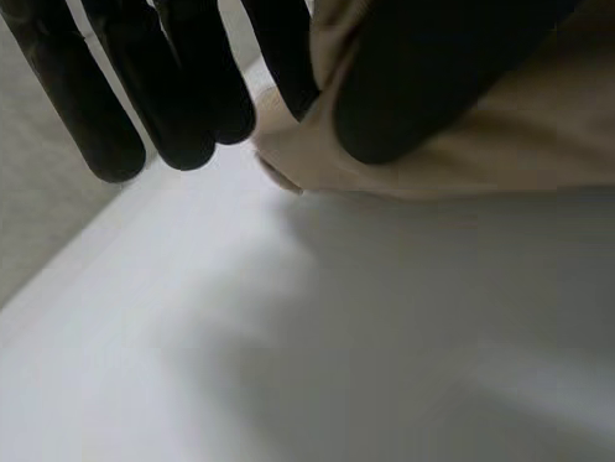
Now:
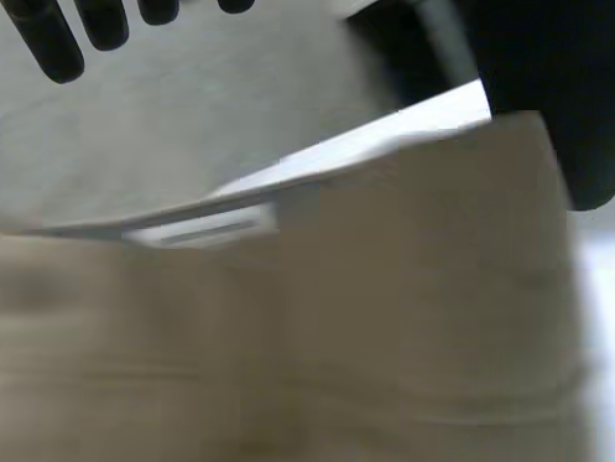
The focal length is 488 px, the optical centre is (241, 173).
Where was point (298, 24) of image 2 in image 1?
out of view
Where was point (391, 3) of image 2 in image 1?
out of view
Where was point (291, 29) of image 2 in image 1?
out of view
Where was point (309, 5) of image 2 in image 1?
out of view
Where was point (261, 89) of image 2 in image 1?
out of view
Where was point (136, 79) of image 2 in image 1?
out of view
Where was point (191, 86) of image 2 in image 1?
out of view
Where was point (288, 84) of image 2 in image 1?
out of view
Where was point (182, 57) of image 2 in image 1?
out of view
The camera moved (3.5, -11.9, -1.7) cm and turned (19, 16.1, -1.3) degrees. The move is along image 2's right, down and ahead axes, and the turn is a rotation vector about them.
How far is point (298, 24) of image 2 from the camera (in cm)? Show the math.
Same point in image 1: out of view, so can't triangulate
Estimated depth ≈ 146.0 cm
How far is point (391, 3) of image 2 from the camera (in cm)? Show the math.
Same point in image 1: out of view, so can't triangulate
Estimated depth ≈ 178.2 cm
